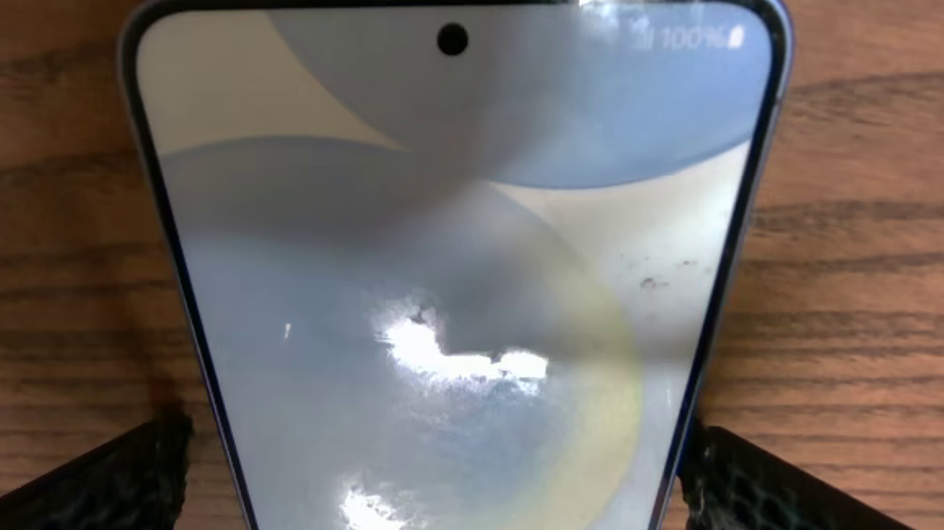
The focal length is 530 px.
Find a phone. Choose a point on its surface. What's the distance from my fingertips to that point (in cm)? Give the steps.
Where the fingertips would meet: at (434, 448), depth ≈ 9.5 cm
Phone: at (454, 160), depth ≈ 6.8 cm
Forward = object depth − fingertip depth = 6.8 − 9.5 = -2.7 cm
Right of the fingertips ≈ 0.3 cm
Down from the fingertips ≈ -4.7 cm
Distance = √(forward² + right² + down²) = √((-2.7)² + 0.3² + (-4.7)²) = 5.4 cm
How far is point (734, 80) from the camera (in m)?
0.064
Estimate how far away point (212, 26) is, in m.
0.061
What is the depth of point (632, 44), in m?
0.062
